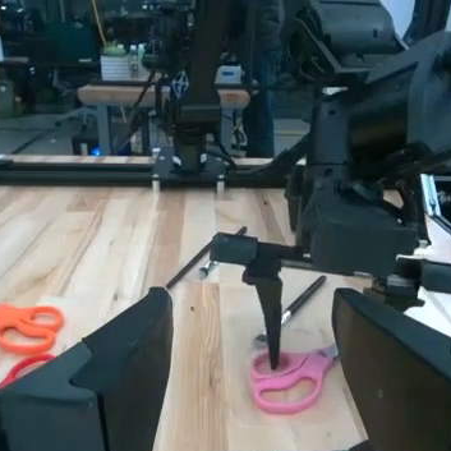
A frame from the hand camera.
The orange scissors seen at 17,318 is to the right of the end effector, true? No.
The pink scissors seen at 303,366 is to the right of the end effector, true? Yes.
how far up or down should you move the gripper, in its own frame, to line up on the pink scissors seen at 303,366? Down: 15.6 centimetres.
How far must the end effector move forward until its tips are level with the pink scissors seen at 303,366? Approximately 17.7 centimetres.
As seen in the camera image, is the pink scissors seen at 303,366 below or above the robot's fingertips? Below.
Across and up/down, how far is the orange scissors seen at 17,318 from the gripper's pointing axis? Left: 19.4 centimetres and down: 14.1 centimetres.
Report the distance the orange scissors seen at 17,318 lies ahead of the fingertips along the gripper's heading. Approximately 22.2 centimetres.
